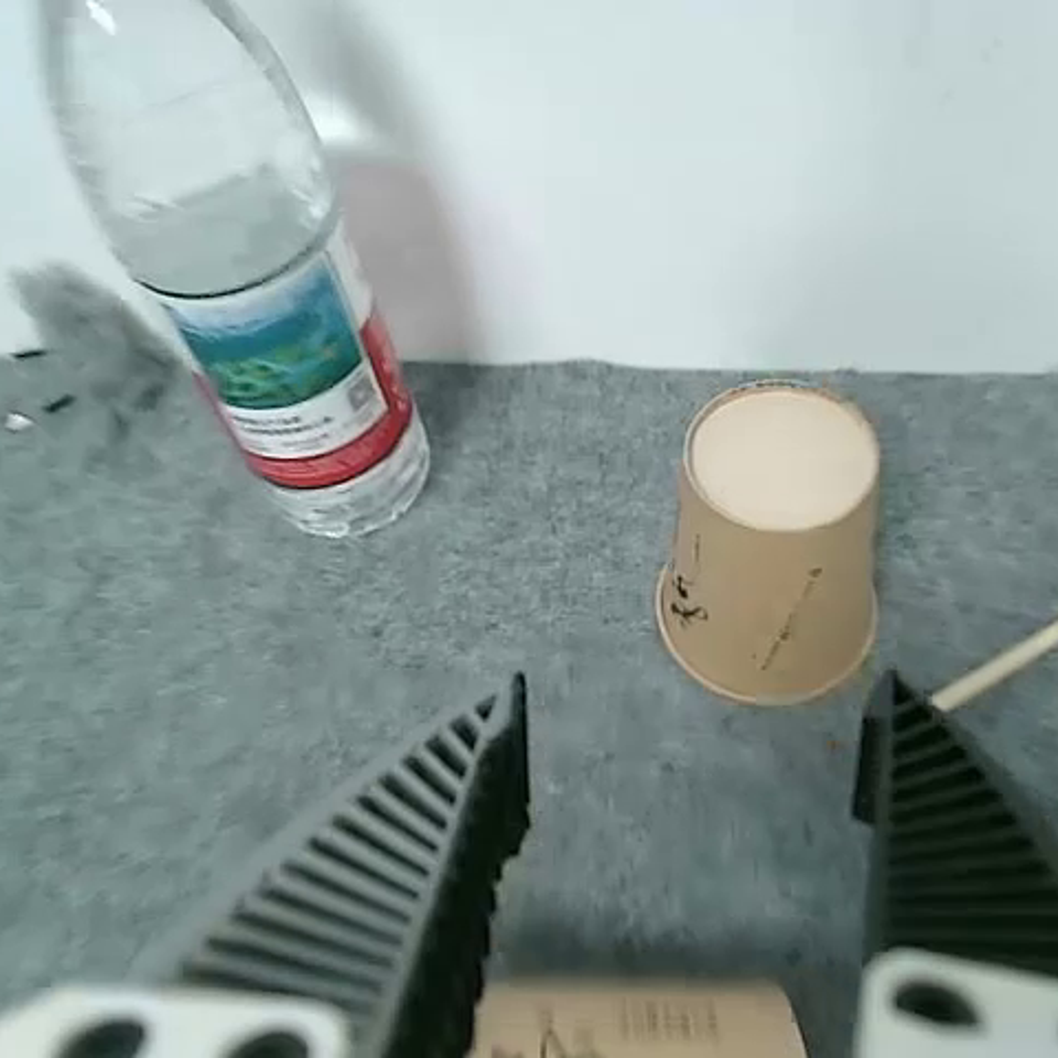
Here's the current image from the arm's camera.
If a laser pointer's dot moved from the bottle at [186, 131] to the brown paper cup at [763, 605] on a screen displaying this picture, would it travel left or right?
Answer:
Right.
To move the brown paper cup closer to the middle of the picture, which way would it have to go, left or right?
Answer:
Left.
Would the bottle at [186, 131] be left of centre in a horizontally flipped copy of this image?
Answer:
No.
